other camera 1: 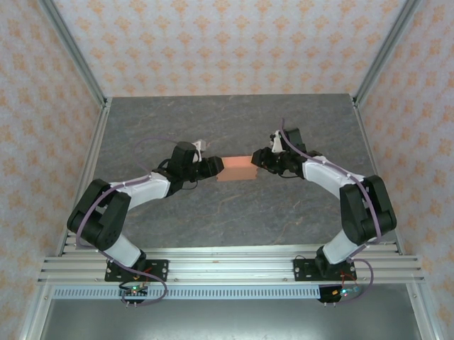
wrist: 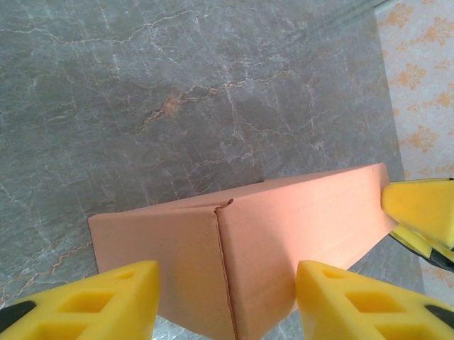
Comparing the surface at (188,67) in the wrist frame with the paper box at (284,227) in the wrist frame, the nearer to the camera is the paper box at (284,227) in the wrist frame.
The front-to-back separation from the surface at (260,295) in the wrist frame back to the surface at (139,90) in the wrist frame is 9.6 cm.
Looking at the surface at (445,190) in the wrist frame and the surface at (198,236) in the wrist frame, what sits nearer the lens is the surface at (198,236) in the wrist frame.
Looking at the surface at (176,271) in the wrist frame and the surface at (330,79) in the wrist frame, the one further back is the surface at (330,79) in the wrist frame.
